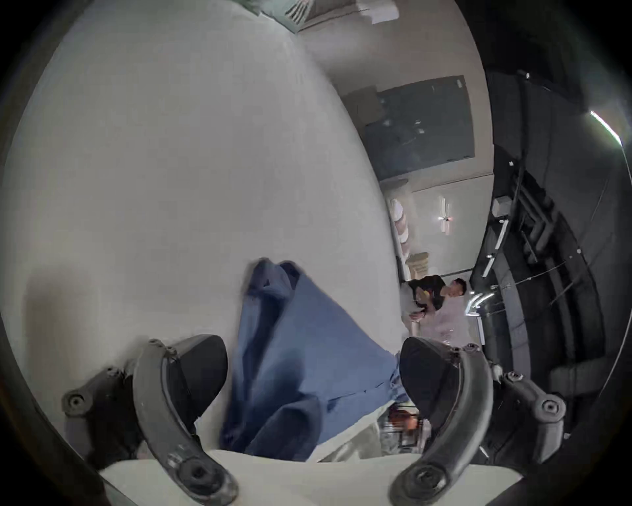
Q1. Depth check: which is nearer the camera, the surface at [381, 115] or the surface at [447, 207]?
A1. The surface at [381, 115], I think.

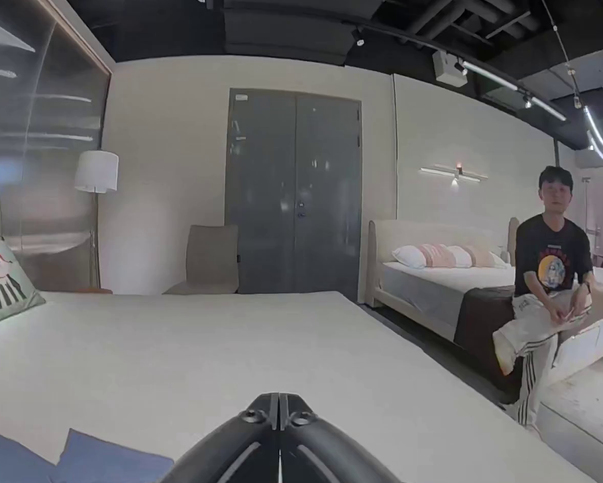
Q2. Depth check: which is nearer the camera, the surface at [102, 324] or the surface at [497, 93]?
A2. The surface at [102, 324], I think.

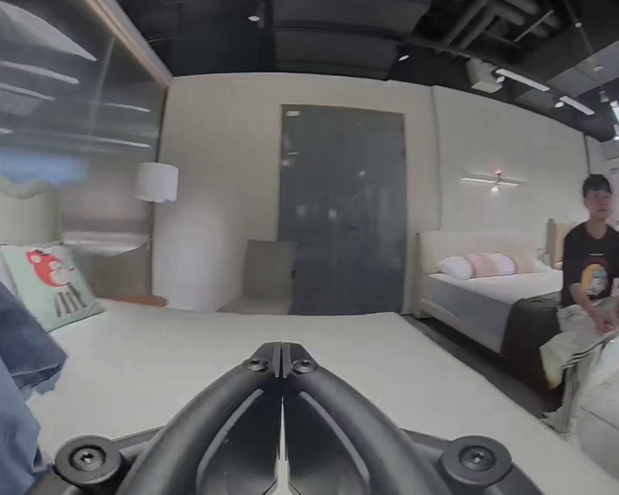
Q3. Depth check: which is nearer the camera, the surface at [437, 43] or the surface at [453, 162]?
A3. The surface at [437, 43], I think.

